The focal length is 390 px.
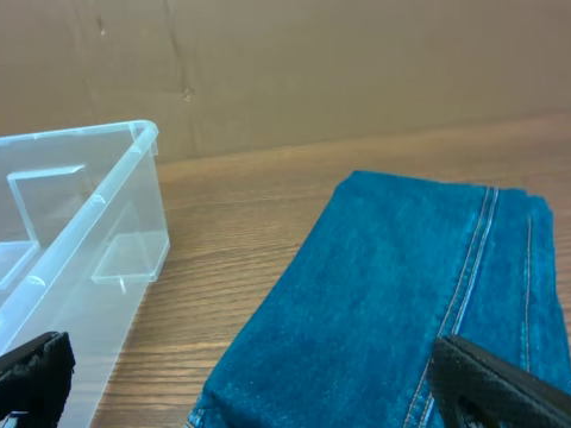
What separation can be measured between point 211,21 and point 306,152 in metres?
0.23

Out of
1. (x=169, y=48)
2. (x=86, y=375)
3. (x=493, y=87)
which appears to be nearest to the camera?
(x=86, y=375)

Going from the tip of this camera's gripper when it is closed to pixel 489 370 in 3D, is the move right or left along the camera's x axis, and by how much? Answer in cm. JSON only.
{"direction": "right", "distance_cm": 4.7}

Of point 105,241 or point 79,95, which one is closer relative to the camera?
point 105,241

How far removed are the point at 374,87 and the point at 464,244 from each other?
0.36 metres

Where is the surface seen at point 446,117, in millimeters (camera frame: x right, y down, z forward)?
(250, -152, 627)

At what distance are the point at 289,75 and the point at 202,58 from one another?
0.13m

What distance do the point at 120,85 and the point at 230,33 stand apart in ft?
0.60

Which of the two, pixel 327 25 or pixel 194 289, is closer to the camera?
pixel 194 289

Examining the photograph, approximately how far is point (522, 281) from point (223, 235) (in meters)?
0.28

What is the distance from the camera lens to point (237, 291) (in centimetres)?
35.7

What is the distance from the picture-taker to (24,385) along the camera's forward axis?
72 mm

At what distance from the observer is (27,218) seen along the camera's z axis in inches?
16.34

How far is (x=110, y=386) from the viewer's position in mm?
280

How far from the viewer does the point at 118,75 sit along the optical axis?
1.829ft

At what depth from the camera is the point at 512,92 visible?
0.61 meters

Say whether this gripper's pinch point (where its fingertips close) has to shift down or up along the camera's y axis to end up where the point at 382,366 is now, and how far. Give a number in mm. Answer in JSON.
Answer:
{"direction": "down", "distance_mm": 54}

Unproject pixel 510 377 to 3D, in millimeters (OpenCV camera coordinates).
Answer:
(40, 29, 73)

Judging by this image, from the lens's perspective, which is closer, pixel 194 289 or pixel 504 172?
pixel 194 289

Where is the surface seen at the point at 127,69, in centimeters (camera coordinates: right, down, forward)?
(-23.6, -21.6, 55.4)

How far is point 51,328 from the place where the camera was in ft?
0.67

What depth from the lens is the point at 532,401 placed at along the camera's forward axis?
0.07 meters

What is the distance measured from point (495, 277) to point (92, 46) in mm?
573

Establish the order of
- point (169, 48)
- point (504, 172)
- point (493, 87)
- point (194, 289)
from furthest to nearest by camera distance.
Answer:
1. point (493, 87)
2. point (169, 48)
3. point (504, 172)
4. point (194, 289)

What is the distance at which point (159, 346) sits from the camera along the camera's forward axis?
1.015 feet

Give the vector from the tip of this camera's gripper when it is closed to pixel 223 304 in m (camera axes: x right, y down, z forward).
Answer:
(-0.048, 0.047, 0.250)

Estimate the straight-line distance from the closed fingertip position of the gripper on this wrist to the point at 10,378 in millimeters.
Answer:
51
